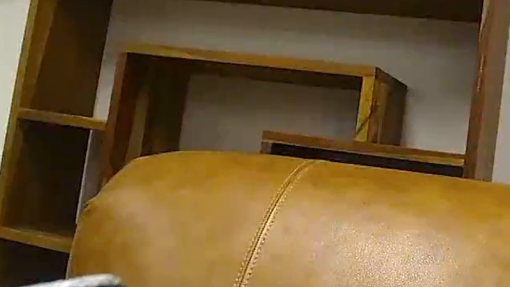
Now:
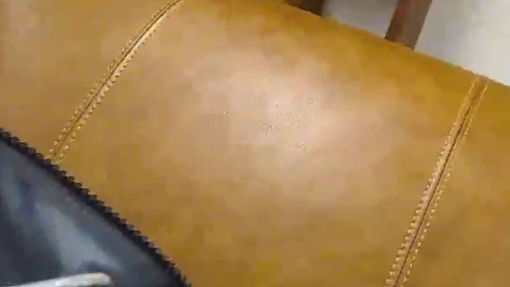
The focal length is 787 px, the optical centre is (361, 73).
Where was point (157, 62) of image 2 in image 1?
[280, 253]
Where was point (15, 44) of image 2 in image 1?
[161, 261]
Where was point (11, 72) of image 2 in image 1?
out of view
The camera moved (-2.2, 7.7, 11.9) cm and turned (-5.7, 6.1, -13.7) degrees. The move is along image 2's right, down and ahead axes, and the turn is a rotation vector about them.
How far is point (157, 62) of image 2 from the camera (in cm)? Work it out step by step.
Same point in image 1: (280, 253)
Lens distortion: small
Without the rotation = (280, 253) rotated by (5.7, -6.1, 13.7) degrees = (165, 141)
Shift in y = 141 - 62 = 79 px
Pixels from centre = 141 - 73 = 68 px
Depth = (focal length * move down - pixels from centre * move ahead) / shift = (787 * 7.7 - 68 * 11.9) / 79 = (6059.9 - 809.2) / 79 = 5250.7 / 79 = 66.5 cm
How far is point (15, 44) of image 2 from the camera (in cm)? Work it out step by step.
Same point in image 1: (161, 261)
Lens distortion: too large to triangulate
Depth by eye ≈ 68.6 cm
